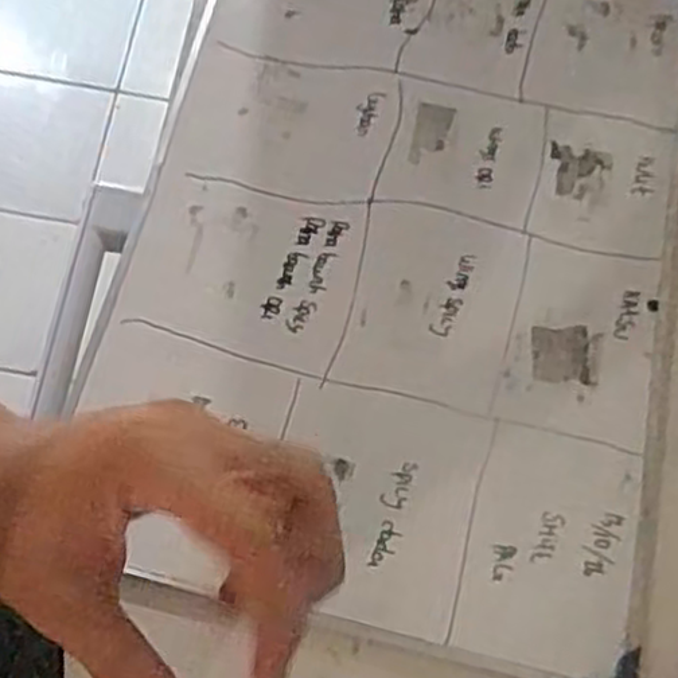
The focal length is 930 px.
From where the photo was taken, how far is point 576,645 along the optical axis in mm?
584

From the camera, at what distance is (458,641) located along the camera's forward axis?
57.6cm

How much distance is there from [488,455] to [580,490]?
0.205 feet

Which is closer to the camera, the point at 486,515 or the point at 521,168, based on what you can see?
the point at 486,515

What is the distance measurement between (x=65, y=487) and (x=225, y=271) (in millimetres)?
404

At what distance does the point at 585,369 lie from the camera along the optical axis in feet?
2.195

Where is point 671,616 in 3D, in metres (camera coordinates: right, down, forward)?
(0.227, 0.191, 0.656)

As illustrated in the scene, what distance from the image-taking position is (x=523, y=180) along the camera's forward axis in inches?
28.64

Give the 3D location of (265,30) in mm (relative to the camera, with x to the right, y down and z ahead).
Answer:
(-60, -244, 757)

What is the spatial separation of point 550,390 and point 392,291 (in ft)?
0.424

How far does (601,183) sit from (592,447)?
0.686 feet

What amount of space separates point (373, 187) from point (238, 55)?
15.4 cm

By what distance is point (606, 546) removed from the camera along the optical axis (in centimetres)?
61.0

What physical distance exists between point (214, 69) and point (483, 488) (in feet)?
1.257

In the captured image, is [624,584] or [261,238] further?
[261,238]

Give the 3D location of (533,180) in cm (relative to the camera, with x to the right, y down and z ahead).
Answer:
(14.3, -11.7, 72.9)

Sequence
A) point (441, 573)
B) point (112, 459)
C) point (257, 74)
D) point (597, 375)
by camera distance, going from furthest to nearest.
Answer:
point (257, 74)
point (597, 375)
point (441, 573)
point (112, 459)

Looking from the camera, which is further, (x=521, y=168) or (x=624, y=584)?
(x=521, y=168)

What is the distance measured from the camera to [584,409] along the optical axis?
0.657 metres

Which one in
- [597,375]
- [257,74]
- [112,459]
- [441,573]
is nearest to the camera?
[112,459]

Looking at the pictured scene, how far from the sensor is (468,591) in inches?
23.24

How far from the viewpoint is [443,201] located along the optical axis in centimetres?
71.5

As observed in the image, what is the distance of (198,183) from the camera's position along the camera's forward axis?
0.696m
